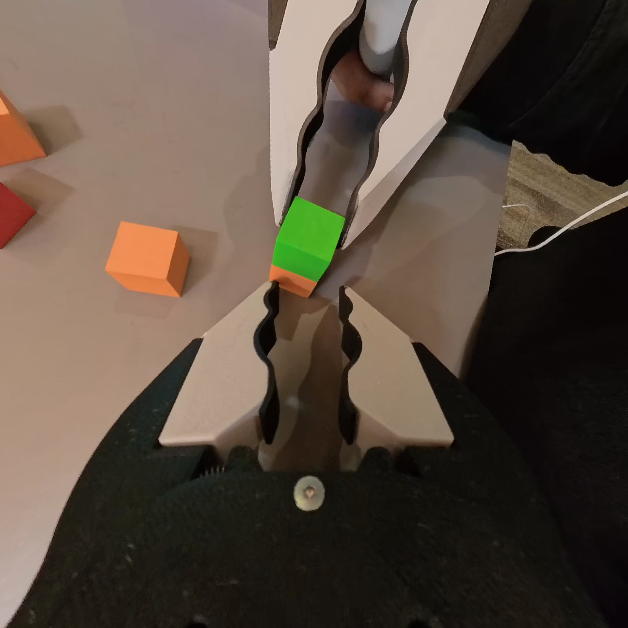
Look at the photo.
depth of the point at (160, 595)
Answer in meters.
0.039 m

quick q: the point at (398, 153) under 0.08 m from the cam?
no

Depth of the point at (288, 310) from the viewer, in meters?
0.157 m

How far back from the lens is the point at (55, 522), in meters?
0.109 m

